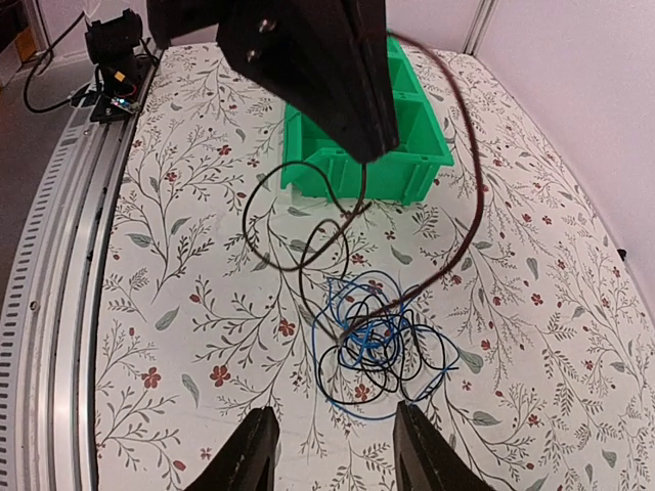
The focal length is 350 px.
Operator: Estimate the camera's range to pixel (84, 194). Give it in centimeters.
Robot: Looks like 35.8 cm.
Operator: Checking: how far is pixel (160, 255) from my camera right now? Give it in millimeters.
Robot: I'd say 329 mm.
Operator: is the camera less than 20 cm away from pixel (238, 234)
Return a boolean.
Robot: false
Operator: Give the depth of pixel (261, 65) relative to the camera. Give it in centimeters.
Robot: About 12.7 cm.
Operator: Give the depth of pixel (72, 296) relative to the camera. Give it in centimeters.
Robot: Around 28.7 cm.
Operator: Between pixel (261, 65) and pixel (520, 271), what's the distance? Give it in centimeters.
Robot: I get 37.2 cm.
